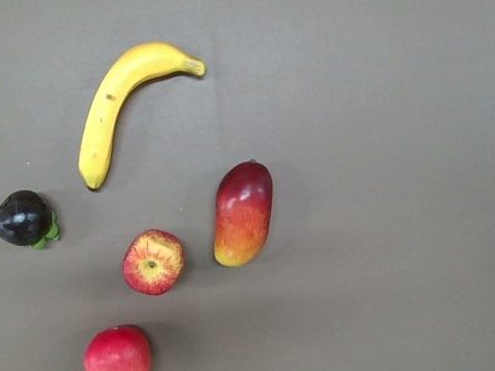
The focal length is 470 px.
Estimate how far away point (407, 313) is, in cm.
58.6
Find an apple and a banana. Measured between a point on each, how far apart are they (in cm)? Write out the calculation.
Apple: pixel (152, 266), depth ≈ 51.2 cm
Banana: pixel (152, 60), depth ≈ 50.3 cm
Gap in the image plane ≈ 22.3 cm
Depth gap = 51.2 − 50.3 = 0.9 cm
Distance = √(gap in the image plane² + depth gap²) = √(22.3² + 0.9²) = 22.3 cm
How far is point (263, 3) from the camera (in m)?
0.528
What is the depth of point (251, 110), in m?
0.546
